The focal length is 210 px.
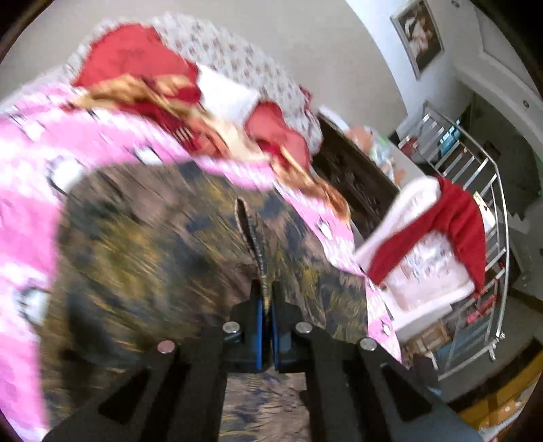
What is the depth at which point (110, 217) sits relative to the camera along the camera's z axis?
157mm

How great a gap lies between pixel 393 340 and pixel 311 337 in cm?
58.8

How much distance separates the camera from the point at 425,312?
57.6 centimetres

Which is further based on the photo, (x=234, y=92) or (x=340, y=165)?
(x=340, y=165)

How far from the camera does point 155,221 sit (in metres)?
0.192

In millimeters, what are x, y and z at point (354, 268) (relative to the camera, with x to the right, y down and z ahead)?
(218, 87, 456)

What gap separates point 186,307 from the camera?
18.1 centimetres

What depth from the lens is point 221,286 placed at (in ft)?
0.716

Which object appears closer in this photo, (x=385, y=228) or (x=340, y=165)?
(x=385, y=228)

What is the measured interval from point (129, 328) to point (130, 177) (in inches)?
5.74

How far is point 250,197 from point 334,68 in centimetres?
140.9

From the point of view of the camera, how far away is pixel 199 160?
299 millimetres

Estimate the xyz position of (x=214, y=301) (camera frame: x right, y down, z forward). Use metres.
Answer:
(-0.050, 0.072, 0.203)

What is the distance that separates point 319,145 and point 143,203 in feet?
3.900

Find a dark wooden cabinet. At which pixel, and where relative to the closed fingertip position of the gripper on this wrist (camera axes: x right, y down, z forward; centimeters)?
(353,177), offset (56.1, -37.5, 104.0)

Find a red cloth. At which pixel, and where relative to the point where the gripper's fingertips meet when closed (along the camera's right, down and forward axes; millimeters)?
(441, 224), offset (616, -63, 389)

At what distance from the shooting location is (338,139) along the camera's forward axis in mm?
1226

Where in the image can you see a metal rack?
[481, 190]

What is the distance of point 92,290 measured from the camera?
0.121 m

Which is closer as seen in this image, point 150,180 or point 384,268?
point 150,180
